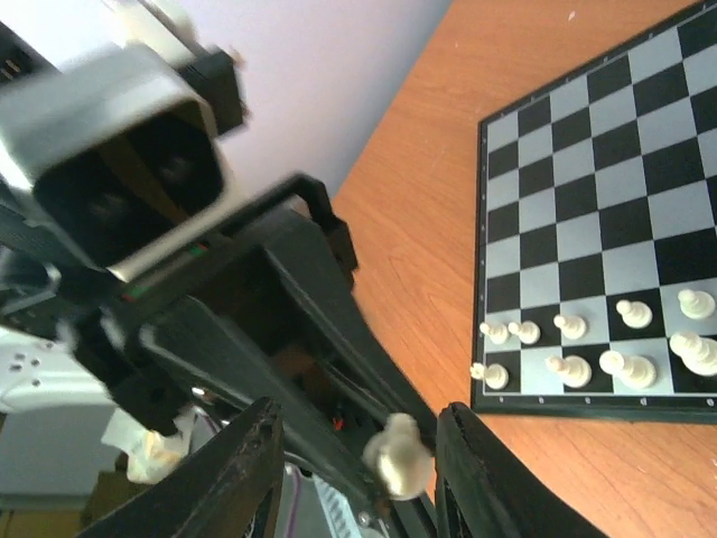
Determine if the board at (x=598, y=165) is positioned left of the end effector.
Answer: No
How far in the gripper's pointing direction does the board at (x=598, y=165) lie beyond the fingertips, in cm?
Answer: 25.2
